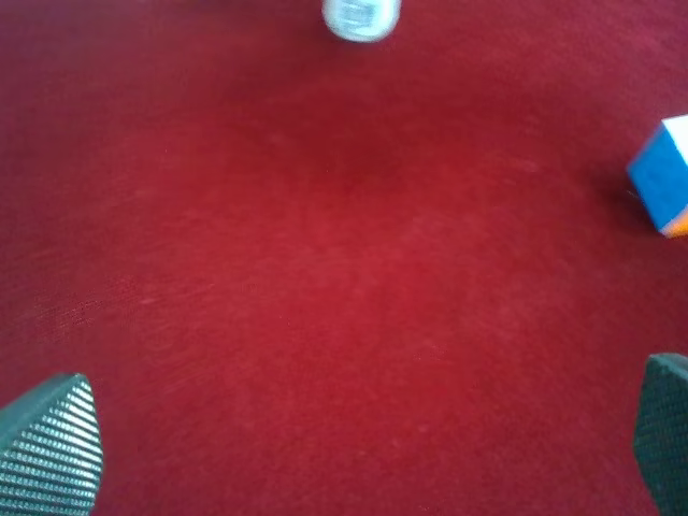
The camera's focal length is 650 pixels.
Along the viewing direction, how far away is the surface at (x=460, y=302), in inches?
15.9 in
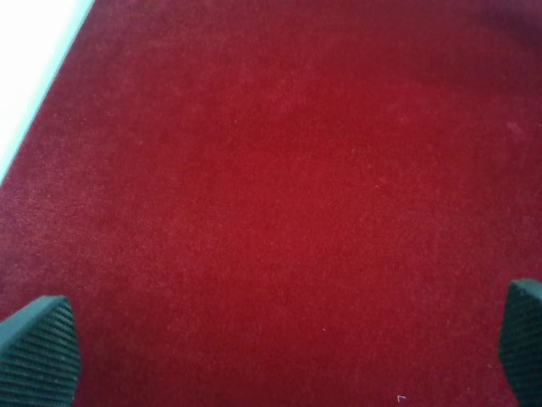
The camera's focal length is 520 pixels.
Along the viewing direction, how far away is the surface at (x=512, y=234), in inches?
15.8 in
